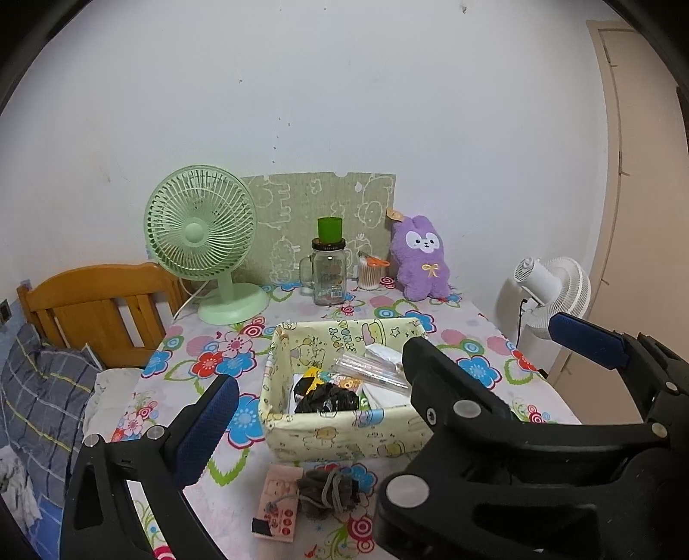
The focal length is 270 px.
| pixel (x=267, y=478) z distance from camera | 23.3 cm. |
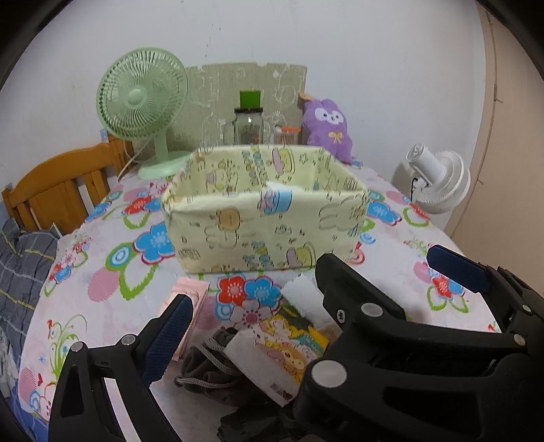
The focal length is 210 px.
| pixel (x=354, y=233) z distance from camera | 20.9 cm. |
